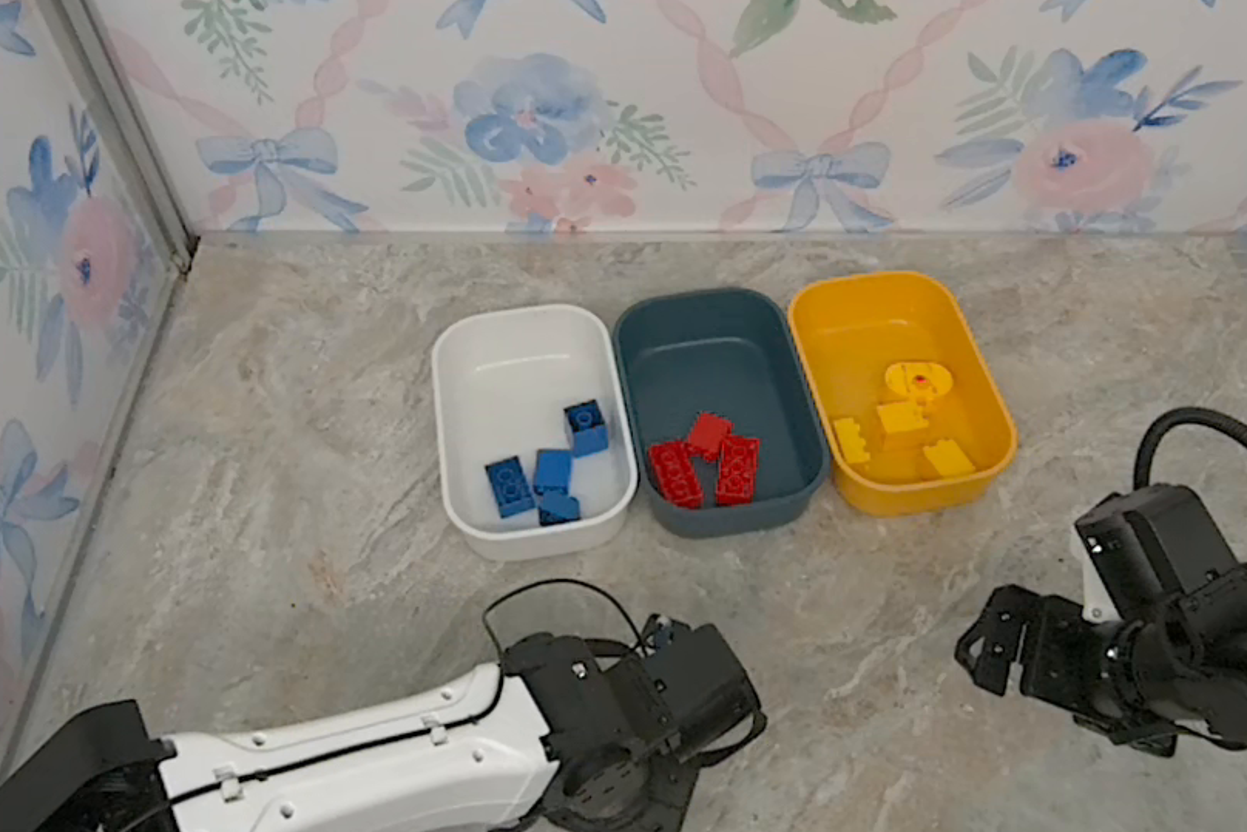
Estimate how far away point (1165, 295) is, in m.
1.191
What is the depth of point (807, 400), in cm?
102.0
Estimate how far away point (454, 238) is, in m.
1.239
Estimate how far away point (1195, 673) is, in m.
0.577
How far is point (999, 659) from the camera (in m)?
0.720
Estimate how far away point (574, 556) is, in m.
0.991
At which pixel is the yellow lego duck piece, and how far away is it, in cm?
(912, 388), 107.0 cm
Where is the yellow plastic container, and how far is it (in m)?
(911, 411), 1.052 m
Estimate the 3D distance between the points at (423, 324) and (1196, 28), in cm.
78.9
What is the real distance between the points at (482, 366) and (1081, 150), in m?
0.648
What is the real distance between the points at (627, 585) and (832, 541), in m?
0.183
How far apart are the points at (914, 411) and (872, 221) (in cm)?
28.9
